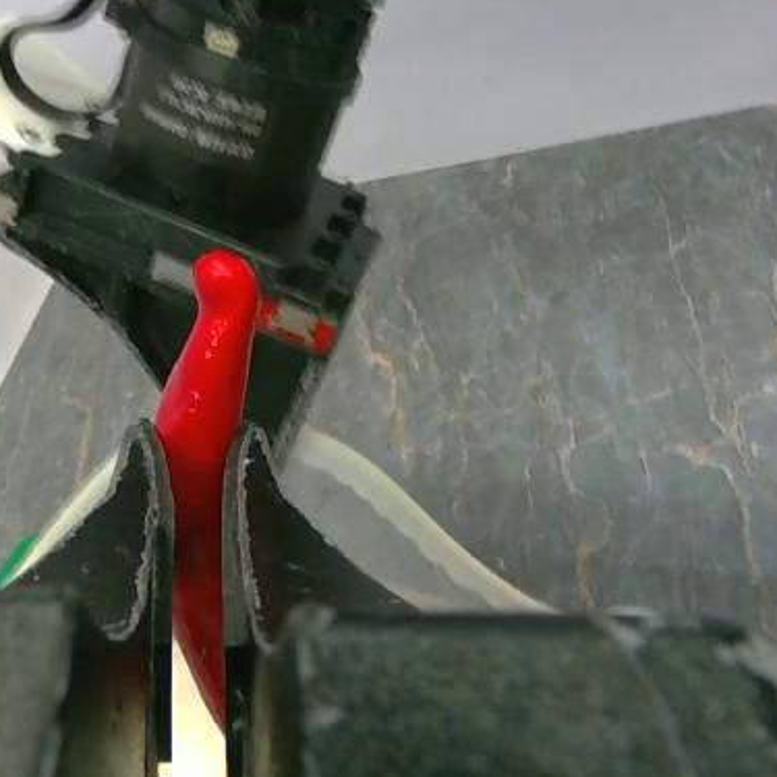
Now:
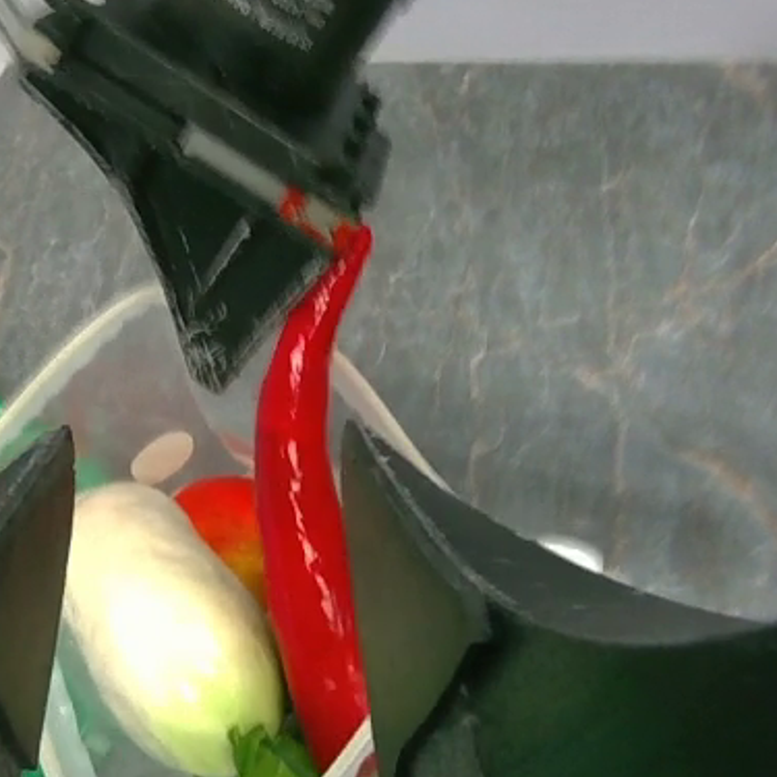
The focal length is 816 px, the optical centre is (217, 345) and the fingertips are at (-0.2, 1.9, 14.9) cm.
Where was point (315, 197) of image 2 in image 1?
[286, 300]
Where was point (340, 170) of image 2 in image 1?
[308, 270]
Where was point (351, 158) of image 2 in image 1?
[324, 257]
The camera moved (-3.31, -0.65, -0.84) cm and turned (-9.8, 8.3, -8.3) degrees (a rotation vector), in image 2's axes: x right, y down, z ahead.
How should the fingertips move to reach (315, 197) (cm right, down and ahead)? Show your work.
In image 1: (286, 300)
Lens distortion: small
With the camera's turn undone = (286, 300) rotated by (9.8, -8.3, 8.3) degrees = (184, 160)
Parallax in x = 184 - 315 = -131 px
Pixels from centre = 184 - 217 = -33 px
Depth = (focal length × move right - pixels from centre × move ahead) / parallax = (816 × (-3.31) - (-33) × (-0.84)) / (-131) = (-2700.96 - 27.72) / (-131) = -2728.68 / (-131) = 20.8 cm
Right of the camera = (x - centre x) × depth / focal length = (315 - 217) × 20.8 / 816 = 2.5 cm
Down from the camera = (y - centre y) × depth / focal length = (197 - 345) × 20.8 / 816 = -3.8 cm
Offset = (right, down, depth) - fingertips = (2.5, -3.8, 20.8) - (-0.2, 1.9, 14.9) = (2.7, -5.7, 5.9) cm
Between the fingers? no
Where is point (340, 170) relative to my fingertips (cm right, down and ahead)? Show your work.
In image 1: (308, 270)
Lens distortion: small
With the camera's turn undone = (308, 270) rotated by (9.8, -8.3, 8.3) degrees = (211, 133)
Parallax in x = 211 - 340 = -129 px
Pixels from centre = 211 - 217 = -6 px
Depth = (focal length × move right - pixels from centre × move ahead) / parallax = (816 × (-3.31) - (-6) × (-0.84)) / (-129) = (-2700.96 - 5.04) / (-129) = -2706 / (-129) = 21.0 cm
Right of the camera = (x - centre x) × depth / focal length = (340 - 217) × 21.0 / 816 = 3.2 cm
Down from the camera = (y - centre y) × depth / focal length = (170 - 345) × 21.0 / 816 = -4.5 cm
Offset = (right, down, depth) - fingertips = (3.2, -4.5, 21.0) - (-0.2, 1.9, 14.9) = (3.4, -6.4, 6.1) cm
Between the fingers? no
